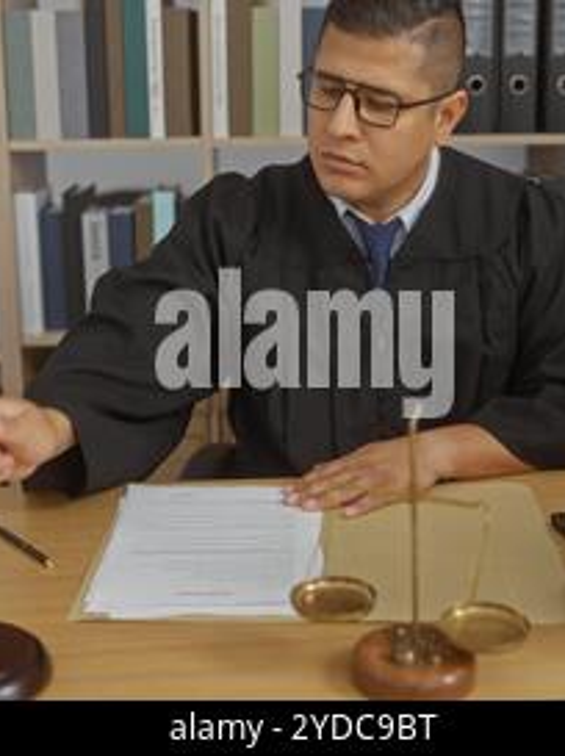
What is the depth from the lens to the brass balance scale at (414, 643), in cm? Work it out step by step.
Edges: (407, 398), (405, 700)
True size parallel to the image plane ≈ 24.2 cm
Size in the image = √((407 - 405)² + (700 - 398)²) = 302 px
Focal length ≈ 1230 px
Distance from the camera = focal length · true size / size in the image = 1230 · 24.2 / 302 = 98.6 cm
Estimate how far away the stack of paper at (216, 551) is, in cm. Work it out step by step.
Edges: (99, 558), (324, 558)
True size parallel to the image plane ≈ 22.9 cm
Size in the image = 324 - 99 = 225 px
Distance from the camera = focal length · true size / size in the image = 1230 · 22.9 / 225 = 125.2 cm
